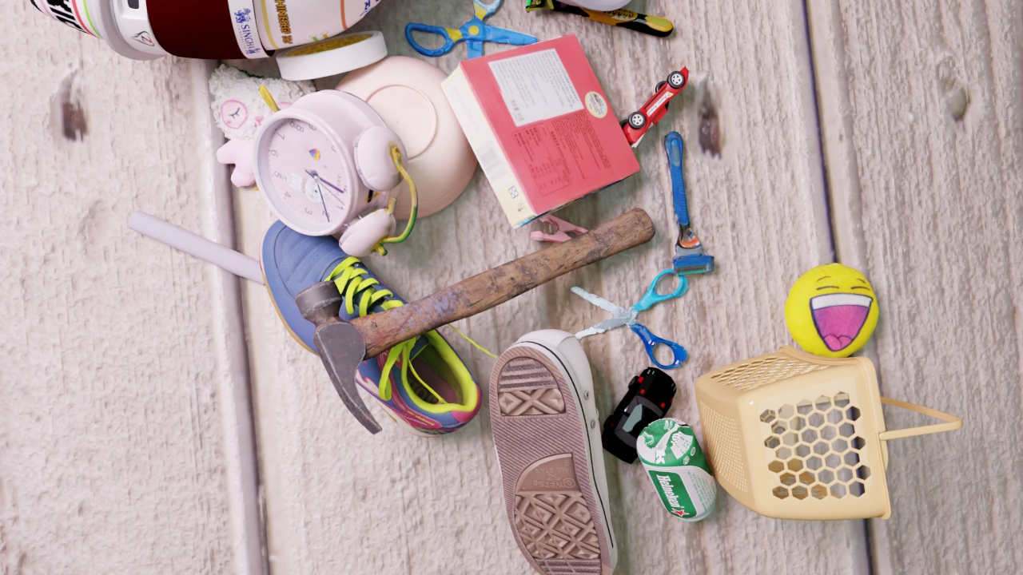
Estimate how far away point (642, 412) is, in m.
0.667
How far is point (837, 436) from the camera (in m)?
0.565
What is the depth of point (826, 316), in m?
0.688
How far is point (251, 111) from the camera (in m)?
0.637
